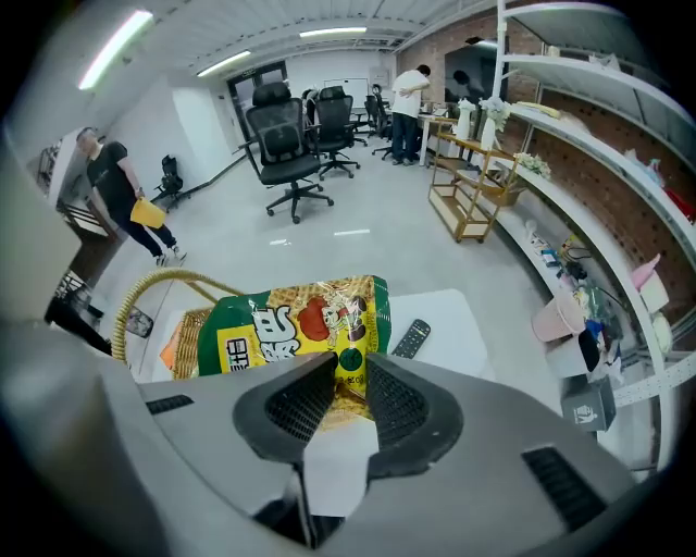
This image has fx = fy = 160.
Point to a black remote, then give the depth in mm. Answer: [410, 337], 341 mm
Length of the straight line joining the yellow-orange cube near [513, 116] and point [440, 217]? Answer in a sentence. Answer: I'd need a view that shows the yellow-orange cube, and this one doesn't.
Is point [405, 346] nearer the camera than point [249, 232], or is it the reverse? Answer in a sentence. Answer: That's point [405, 346].
